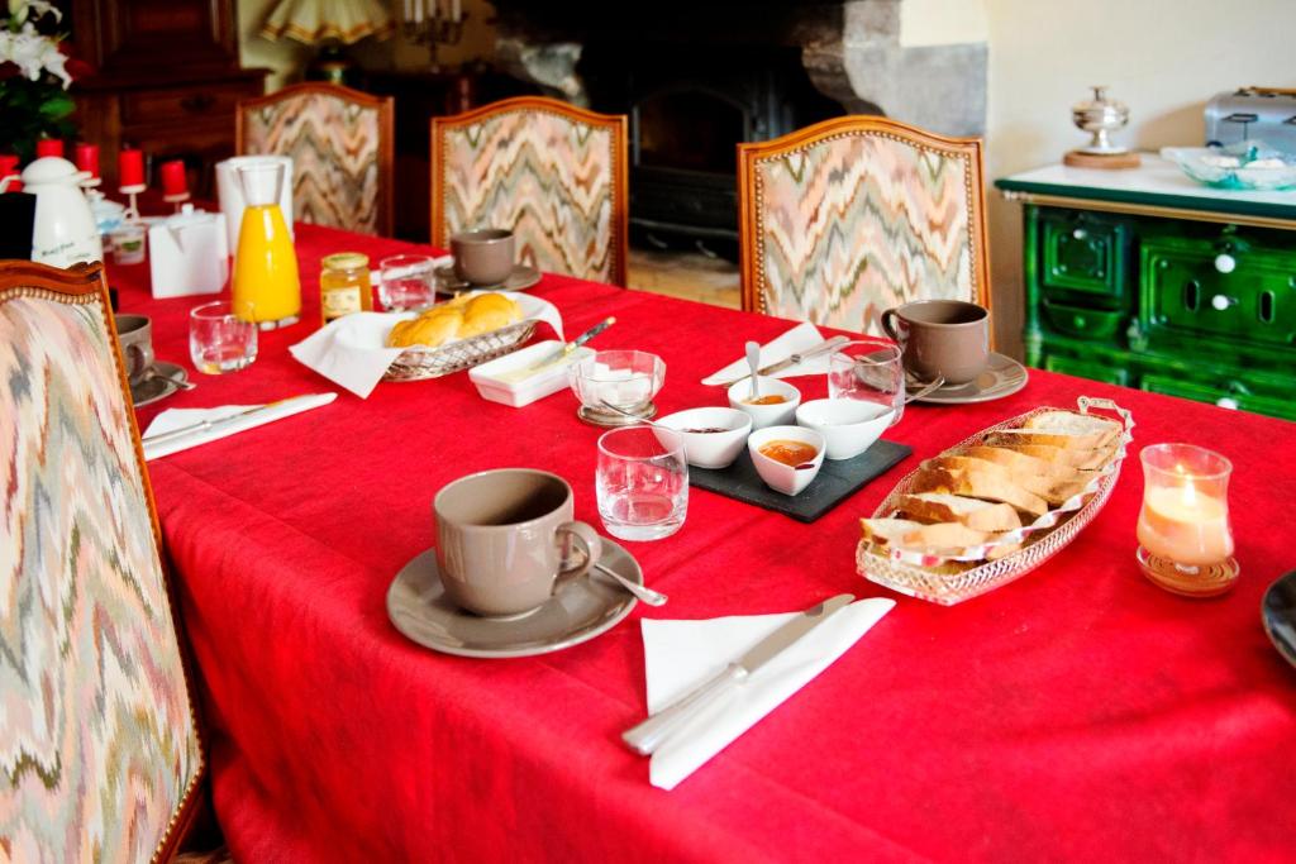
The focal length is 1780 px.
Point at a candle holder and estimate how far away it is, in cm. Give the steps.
Position in the image: (1186, 521)
Edge pixels: (1177, 444), (1195, 596)
Size in the image = sqrt((1195 - 1177)**2 + (596 - 444)**2) = 153 px
True size ~ 10.4 cm
Distance from the camera = focal length * true size / size in the image = 1780 * 10.4 / 153 = 121.0 cm
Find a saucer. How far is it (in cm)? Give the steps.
Position in the image: (515, 634)
Edge pixels: (390, 617), (634, 605)
Size in the image = sqrt((634 - 390)**2 + (617 - 605)**2) = 244 px
True size ~ 16.4 cm
Distance from the camera = focal length * true size / size in the image = 1780 * 16.4 / 244 = 119.6 cm
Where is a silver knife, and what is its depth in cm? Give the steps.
Position in the image: (727, 678)
Edge pixels: (632, 748), (852, 595)
Size in the image = sqrt((852 - 632)**2 + (748 - 595)**2) = 268 px
True size ~ 16.7 cm
Distance from the camera = focal length * true size / size in the image = 1780 * 16.7 / 268 = 110.9 cm
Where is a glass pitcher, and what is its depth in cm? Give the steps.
Position in the image: (266, 252)
Edge pixels: (258, 165), (272, 328)
Size in the image = sqrt((272 - 258)**2 + (328 - 165)**2) = 164 px
True size ~ 17.7 cm
Distance from the camera = focal length * true size / size in the image = 1780 * 17.7 / 164 = 192.1 cm
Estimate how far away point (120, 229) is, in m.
2.285
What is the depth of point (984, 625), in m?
1.189
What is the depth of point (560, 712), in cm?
111.6
